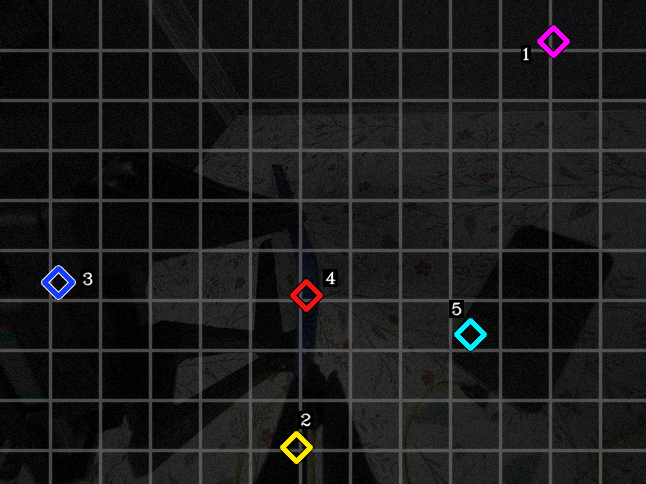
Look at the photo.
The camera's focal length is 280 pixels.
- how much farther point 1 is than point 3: 26 cm
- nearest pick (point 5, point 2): point 2
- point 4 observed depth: 10 cm
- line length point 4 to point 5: 21 cm
